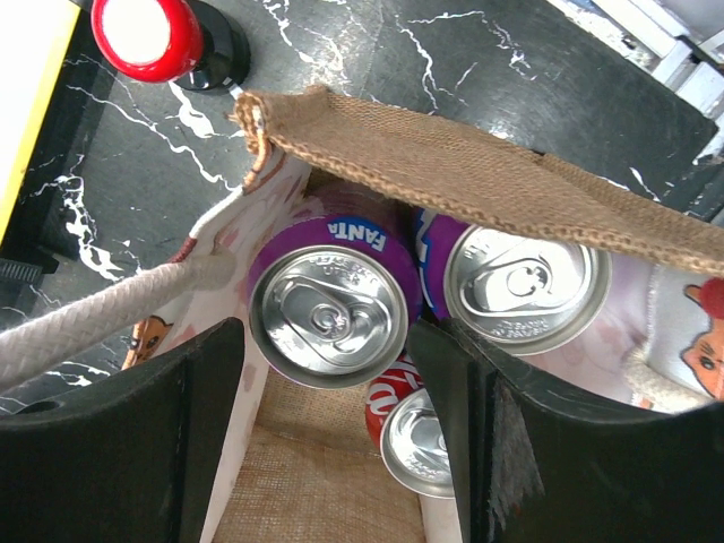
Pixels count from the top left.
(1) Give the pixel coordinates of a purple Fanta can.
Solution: 328,311
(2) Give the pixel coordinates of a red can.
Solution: 419,436
